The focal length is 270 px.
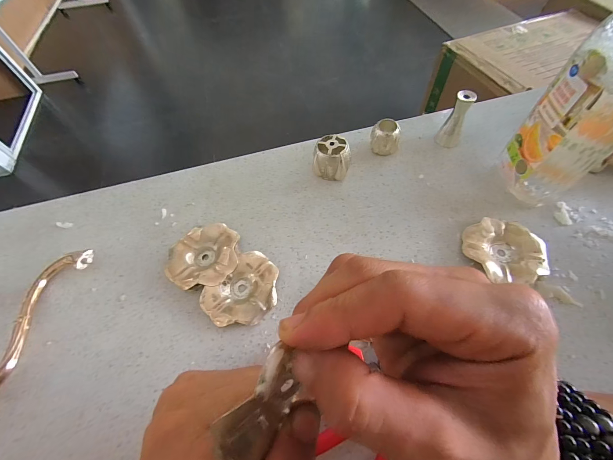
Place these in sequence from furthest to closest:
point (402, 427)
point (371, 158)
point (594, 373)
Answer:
point (371, 158), point (594, 373), point (402, 427)

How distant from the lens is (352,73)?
81.76 inches

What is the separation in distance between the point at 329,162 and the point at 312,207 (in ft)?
0.162

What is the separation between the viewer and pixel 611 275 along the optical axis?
0.231 meters

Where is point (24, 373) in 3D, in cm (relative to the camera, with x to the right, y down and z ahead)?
(-22.8, 11.6, 22.1)

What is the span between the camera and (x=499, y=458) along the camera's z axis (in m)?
0.087

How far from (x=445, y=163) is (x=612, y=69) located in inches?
5.63

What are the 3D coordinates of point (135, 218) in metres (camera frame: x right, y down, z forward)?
(-0.185, -0.013, 0.296)

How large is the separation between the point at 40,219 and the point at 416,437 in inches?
15.65

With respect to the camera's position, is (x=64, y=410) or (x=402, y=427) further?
(x=64, y=410)

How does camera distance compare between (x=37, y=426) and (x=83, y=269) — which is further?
(x=83, y=269)

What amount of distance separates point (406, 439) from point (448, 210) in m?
0.240

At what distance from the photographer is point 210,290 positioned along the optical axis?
0.237 metres

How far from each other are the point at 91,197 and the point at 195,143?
1488 millimetres

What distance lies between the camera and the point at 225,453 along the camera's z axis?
0.101 m

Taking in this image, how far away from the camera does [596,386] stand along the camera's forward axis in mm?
194

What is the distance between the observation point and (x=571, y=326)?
0.704 ft

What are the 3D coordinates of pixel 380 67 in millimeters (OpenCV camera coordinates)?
(573, -1252, 2104)

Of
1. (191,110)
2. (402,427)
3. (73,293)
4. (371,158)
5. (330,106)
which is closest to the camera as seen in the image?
(402,427)

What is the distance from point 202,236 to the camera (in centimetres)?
26.9

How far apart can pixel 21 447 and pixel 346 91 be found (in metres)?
2.066

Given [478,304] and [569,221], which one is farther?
[569,221]

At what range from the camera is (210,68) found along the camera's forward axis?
6.192 feet
